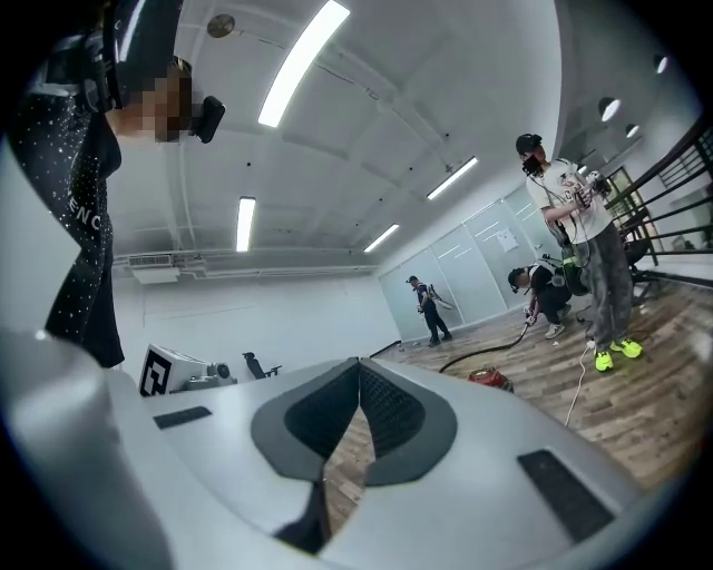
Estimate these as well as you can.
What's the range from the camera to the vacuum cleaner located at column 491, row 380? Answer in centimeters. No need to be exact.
75 cm
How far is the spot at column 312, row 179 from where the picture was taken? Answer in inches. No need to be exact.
120 in
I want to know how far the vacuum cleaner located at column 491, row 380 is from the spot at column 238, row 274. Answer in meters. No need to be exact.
4.28 m
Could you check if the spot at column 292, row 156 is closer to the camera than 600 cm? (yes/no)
yes
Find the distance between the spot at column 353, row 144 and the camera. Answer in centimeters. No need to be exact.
259 cm
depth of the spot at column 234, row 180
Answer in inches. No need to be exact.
90 in
